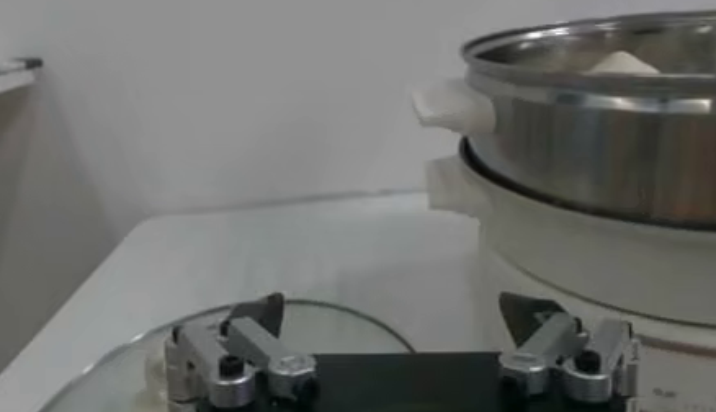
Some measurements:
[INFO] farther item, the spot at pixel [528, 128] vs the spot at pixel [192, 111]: The spot at pixel [192, 111]
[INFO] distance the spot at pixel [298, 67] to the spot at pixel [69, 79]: 285 millimeters
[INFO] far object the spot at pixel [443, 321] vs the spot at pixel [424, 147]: The spot at pixel [424, 147]
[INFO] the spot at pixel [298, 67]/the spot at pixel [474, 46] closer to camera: The spot at pixel [474, 46]
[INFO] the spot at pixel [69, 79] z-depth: 659 millimeters
